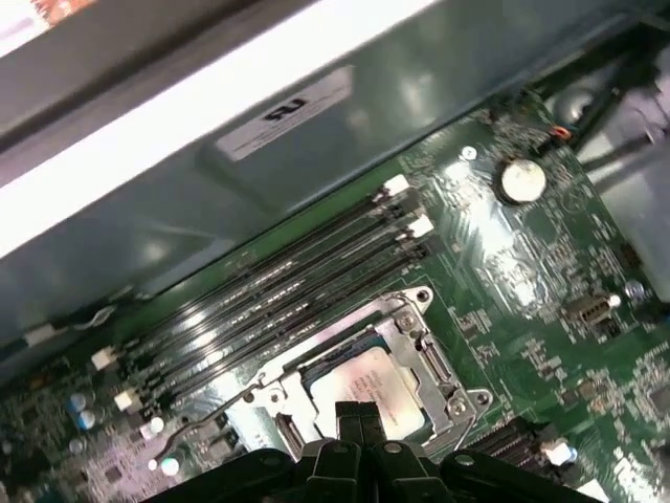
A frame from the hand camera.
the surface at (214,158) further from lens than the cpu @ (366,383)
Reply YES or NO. NO
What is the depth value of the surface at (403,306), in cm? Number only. 19.0
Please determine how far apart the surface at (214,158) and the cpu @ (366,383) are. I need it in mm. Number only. 132
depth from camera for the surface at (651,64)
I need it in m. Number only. 0.203
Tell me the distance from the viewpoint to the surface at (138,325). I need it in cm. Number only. 19.4
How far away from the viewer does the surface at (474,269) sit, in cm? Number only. 19.4
